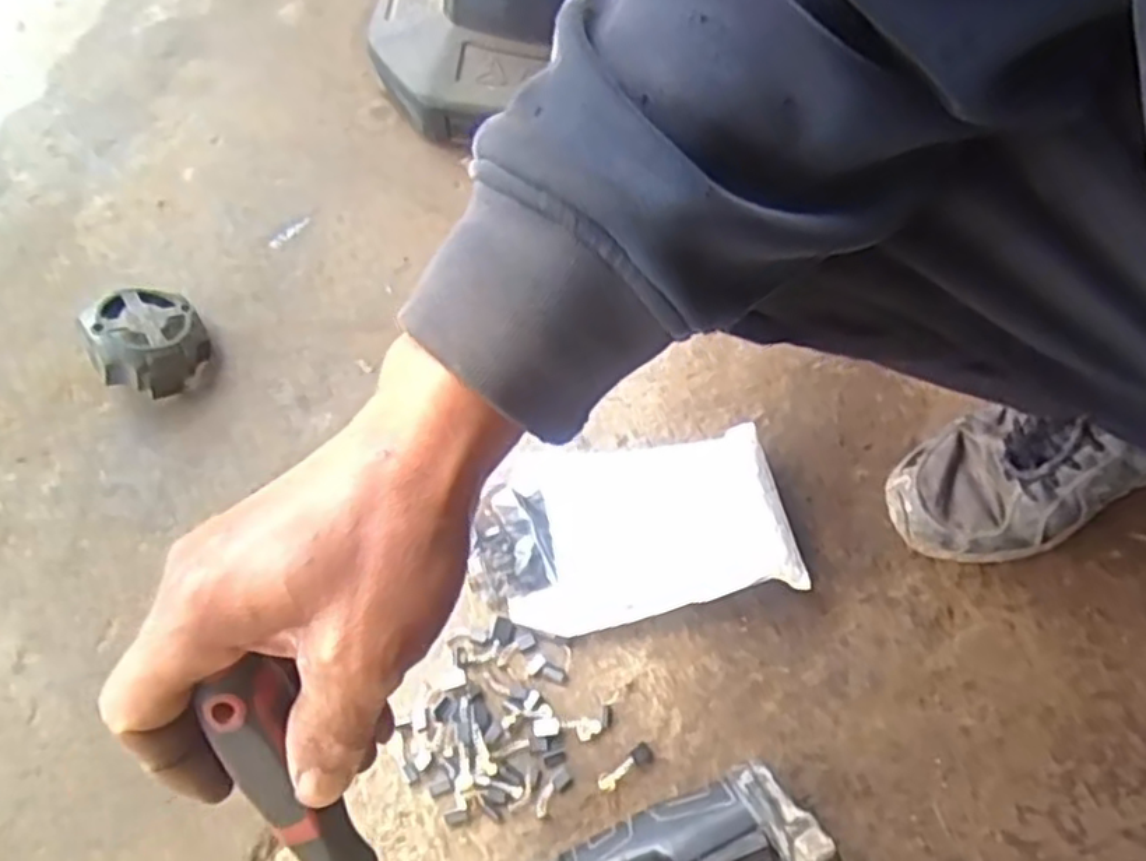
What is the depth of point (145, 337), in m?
0.651
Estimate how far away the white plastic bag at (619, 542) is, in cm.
61.0
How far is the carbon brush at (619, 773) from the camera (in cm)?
56.2
